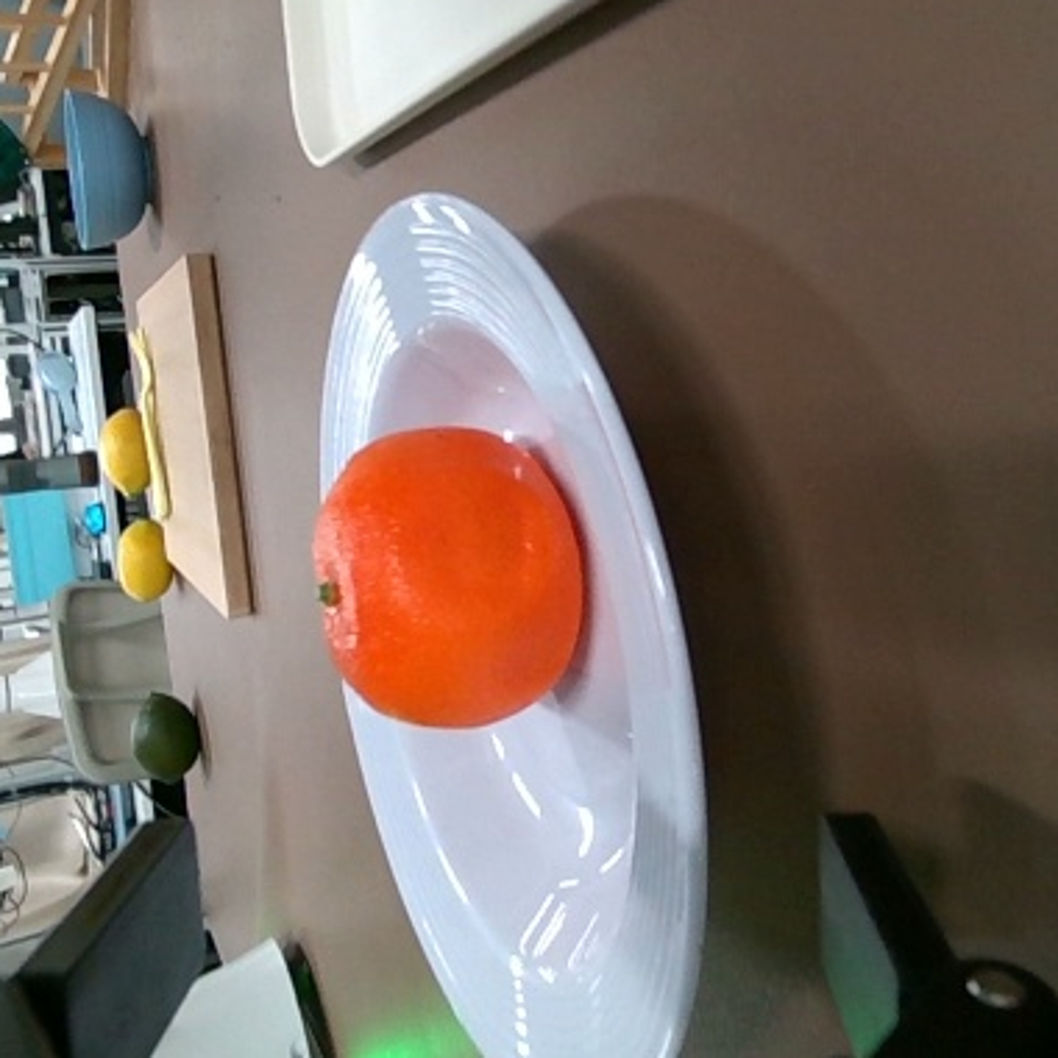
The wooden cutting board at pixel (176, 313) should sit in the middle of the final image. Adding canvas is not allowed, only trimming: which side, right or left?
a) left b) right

b

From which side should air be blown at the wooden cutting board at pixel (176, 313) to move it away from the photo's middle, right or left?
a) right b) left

a

